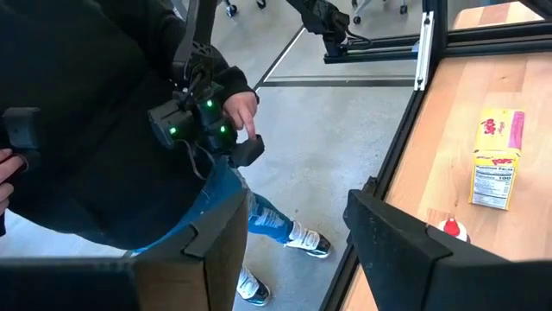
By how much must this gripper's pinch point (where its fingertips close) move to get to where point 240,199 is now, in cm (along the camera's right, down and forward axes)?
(-2.2, -0.3, -1.6)

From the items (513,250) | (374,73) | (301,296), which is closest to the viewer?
(513,250)

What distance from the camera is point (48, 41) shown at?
385mm

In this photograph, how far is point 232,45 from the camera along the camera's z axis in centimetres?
359.4

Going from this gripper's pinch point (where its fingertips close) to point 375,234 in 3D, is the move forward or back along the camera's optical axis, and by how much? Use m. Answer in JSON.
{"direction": "back", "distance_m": 0.026}

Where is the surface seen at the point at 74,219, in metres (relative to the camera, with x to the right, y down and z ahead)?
(-0.319, 0.105, 0.443)

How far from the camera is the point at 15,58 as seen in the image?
0.363 meters

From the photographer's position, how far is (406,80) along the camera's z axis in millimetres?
1838

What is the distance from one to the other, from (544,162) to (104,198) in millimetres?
659

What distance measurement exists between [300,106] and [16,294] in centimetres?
216.8

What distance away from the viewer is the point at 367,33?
95.34 inches

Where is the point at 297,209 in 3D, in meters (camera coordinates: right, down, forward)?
(0.124, 0.307, 1.555)

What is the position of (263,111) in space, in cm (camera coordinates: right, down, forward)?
(-9.2, -34.6, 232.0)

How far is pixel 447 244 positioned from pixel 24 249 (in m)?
3.383

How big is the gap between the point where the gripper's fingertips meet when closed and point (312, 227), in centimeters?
139.3

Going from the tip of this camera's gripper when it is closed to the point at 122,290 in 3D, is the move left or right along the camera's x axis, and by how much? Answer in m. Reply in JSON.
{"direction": "left", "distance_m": 0.030}

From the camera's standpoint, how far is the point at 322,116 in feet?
6.466

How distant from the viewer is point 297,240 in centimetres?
129.8

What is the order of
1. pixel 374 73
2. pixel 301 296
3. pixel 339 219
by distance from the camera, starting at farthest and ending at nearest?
pixel 374 73
pixel 339 219
pixel 301 296

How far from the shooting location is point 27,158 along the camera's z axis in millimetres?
343

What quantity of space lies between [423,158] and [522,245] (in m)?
0.178

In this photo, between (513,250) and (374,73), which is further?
(374,73)

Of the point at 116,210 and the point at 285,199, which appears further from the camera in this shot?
the point at 285,199

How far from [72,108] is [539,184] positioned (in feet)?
2.164

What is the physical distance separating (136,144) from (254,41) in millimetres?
3179

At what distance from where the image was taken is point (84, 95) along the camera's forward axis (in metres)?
0.411

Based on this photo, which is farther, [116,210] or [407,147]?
[407,147]
